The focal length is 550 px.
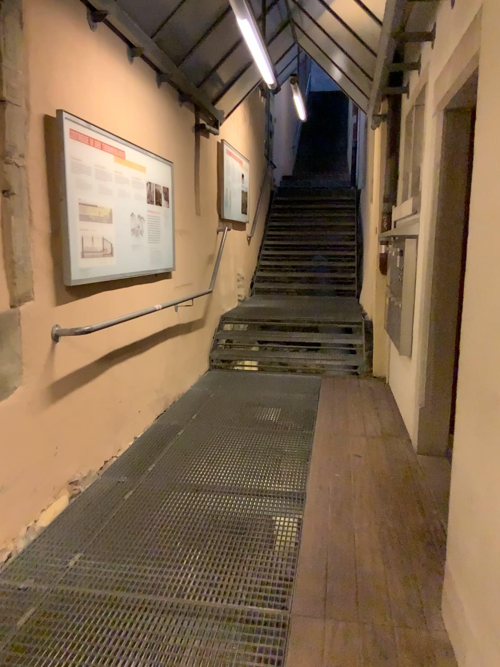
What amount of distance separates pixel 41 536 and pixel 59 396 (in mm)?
722

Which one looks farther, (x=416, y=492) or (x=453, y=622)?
(x=416, y=492)

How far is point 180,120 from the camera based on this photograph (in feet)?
15.8

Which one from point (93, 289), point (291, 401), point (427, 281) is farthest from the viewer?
point (291, 401)

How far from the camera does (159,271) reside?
4.25 m

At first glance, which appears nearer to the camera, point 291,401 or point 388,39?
point 388,39

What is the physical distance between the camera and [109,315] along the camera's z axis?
11.4ft

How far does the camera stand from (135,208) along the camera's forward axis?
3.79 m

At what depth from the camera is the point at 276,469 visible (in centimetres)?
331

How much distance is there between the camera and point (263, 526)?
103 inches

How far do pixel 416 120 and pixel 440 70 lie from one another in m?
0.81

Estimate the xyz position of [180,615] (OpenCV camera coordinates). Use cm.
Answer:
(-25, 104, 199)

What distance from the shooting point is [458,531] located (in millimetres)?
1733

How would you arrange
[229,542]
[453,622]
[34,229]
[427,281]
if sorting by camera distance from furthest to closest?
[427,281] → [34,229] → [229,542] → [453,622]

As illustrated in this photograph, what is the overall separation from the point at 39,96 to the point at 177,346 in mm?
2501

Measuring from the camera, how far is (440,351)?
3.44 m

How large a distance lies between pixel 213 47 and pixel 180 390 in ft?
9.16

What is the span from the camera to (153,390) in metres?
4.28

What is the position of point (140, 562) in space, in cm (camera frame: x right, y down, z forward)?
(-45, 99, 231)

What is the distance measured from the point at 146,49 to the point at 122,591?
3413 mm

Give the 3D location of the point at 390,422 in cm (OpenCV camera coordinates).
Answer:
(108, 73, 421)

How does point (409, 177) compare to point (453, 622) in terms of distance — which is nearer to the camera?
point (453, 622)

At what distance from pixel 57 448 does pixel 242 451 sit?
120 centimetres
